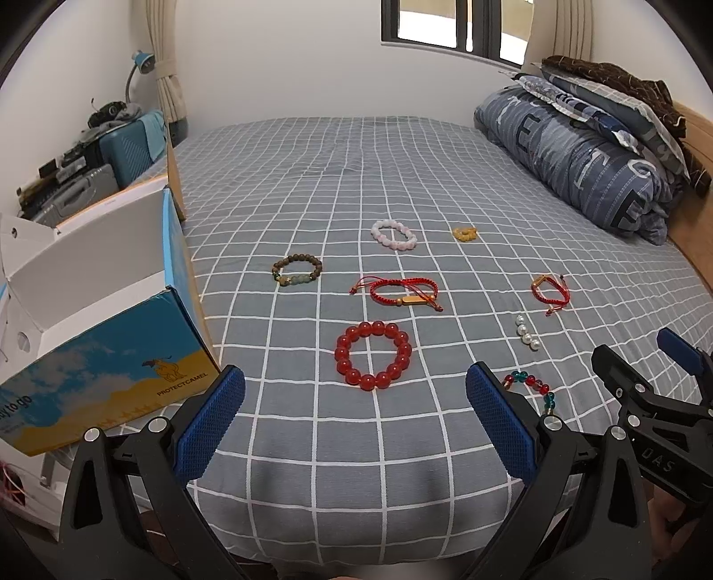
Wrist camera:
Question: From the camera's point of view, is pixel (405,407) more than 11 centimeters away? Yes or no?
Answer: Yes

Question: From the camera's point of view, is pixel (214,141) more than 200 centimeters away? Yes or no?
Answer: No

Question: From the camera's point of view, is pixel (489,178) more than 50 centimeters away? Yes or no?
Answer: Yes

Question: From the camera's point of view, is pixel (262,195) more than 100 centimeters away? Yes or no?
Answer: No

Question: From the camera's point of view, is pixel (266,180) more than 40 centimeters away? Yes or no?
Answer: Yes

